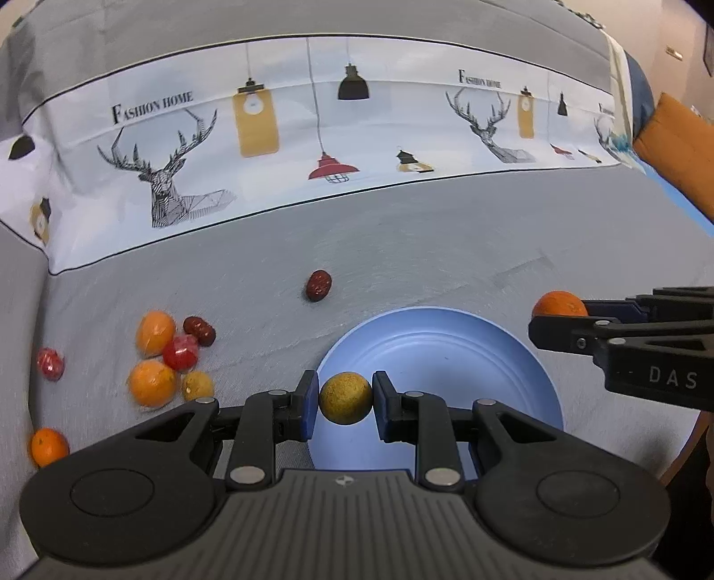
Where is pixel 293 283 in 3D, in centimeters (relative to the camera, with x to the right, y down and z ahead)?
(-5.4, -1.6, 33.7)

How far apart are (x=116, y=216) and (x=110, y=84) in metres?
0.21

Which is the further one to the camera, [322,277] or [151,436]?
[322,277]

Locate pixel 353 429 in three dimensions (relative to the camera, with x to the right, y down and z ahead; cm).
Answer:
(0.5, 9.6, 23.3)

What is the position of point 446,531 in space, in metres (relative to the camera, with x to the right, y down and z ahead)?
(0.016, 0.039, 0.044)

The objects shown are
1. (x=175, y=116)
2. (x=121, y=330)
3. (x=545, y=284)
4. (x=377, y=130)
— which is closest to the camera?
(x=121, y=330)

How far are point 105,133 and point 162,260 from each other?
0.813ft

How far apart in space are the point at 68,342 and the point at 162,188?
26.3 centimetres

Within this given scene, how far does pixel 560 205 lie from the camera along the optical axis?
0.49 meters

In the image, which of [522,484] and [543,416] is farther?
[543,416]

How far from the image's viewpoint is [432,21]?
450mm

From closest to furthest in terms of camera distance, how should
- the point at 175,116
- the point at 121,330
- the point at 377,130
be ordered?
1. the point at 121,330
2. the point at 175,116
3. the point at 377,130

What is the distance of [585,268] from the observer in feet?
1.23

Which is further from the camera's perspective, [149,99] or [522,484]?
[149,99]

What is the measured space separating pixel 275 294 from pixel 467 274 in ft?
0.68

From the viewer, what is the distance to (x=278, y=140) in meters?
0.47

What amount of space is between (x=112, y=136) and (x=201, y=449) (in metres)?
0.51

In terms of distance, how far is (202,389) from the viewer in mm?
232

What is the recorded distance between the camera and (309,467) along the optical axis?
0.21 m

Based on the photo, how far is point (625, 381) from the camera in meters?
0.09

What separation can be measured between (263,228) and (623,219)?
0.68 m

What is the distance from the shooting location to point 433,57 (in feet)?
1.62

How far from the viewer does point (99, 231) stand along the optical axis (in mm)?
373
